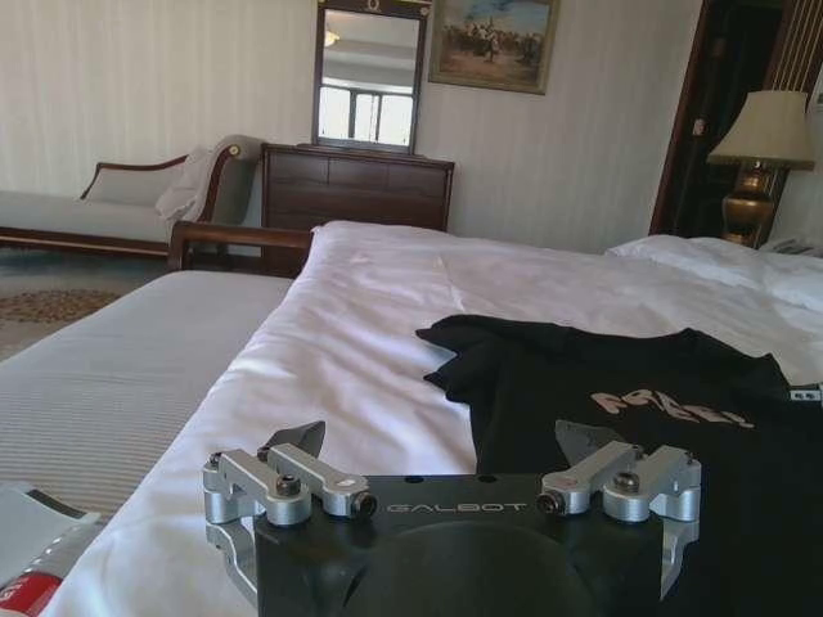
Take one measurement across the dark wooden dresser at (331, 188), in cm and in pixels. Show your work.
True size ≈ 112.0 cm
Endpoints: (264, 186), (449, 193)
Size in the image = √((449 - 264)² + (193 - 186)²) = 185 px
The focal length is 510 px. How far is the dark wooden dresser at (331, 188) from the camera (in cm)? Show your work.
Depth = focal length × true size / size in the image = 510 × 112.0 / 185 = 308.8 cm
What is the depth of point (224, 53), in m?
3.25
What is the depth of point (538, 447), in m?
0.41
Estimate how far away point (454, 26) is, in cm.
326.5
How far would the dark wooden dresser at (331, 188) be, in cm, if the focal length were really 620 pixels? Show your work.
Depth = focal length × true size / size in the image = 620 × 112.0 / 185 = 375.4 cm
